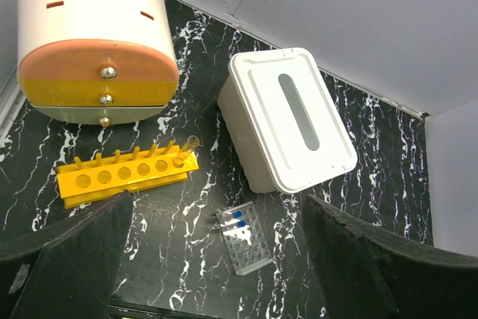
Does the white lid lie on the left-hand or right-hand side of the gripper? Right for the white lid.
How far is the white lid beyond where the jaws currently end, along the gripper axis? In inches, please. 12 inches ahead.
